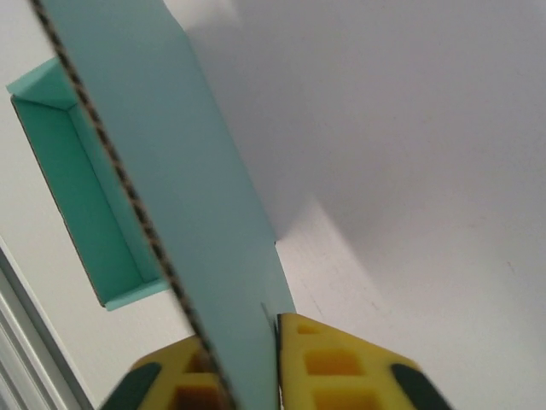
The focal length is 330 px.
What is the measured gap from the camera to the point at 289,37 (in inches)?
7.92

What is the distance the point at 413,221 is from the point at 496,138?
0.206 feet

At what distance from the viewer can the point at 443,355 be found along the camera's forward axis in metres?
0.201

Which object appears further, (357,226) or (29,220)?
(29,220)

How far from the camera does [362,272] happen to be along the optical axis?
8.16 inches

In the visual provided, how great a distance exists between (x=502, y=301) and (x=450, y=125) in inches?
4.15

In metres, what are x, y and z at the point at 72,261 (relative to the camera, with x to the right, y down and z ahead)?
(-0.159, 0.045, 0.260)

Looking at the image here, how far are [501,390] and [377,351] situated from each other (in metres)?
0.187

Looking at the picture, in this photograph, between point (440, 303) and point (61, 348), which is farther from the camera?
point (61, 348)

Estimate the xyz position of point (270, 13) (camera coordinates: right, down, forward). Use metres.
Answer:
(-0.003, -0.117, 0.202)

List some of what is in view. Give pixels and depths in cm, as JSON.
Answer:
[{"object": "tray", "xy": [77, 188], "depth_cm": 21.7}]

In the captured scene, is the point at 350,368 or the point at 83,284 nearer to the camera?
the point at 350,368

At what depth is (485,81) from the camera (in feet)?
0.588

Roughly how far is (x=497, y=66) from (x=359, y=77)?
7.2cm

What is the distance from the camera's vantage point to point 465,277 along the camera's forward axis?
0.193 metres

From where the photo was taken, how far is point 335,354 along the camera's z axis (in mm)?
72

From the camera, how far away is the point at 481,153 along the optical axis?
0.184m

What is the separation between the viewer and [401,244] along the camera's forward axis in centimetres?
20.0
